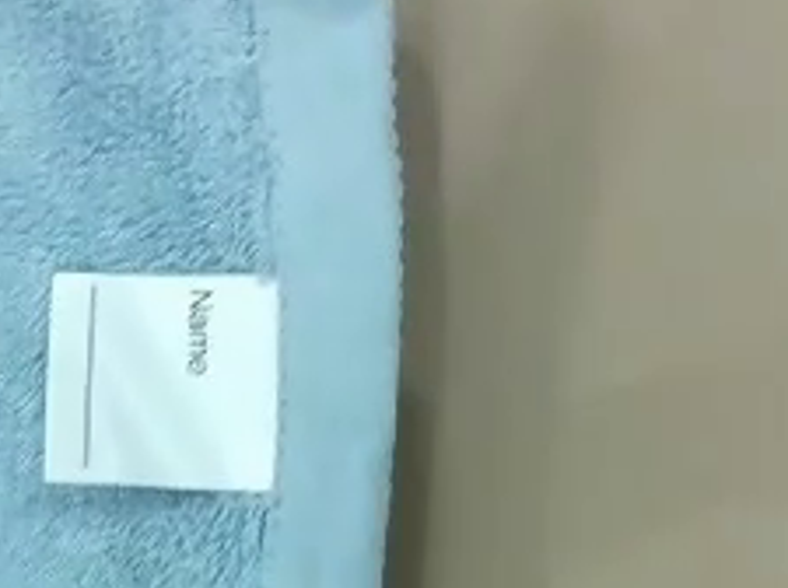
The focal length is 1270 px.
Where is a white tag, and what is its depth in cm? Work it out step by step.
Location: (166, 376)
Endpoints: (47, 383), (278, 383)
Apparent size = 278 - 47 = 231 px
Actual size ≈ 3.5 cm
Depth = focal length * actual size / apparent size = 1270 * 3.5 / 231 = 19.2 cm
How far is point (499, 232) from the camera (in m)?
0.178
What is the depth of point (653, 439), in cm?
18.1
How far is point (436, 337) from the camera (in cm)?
18.2
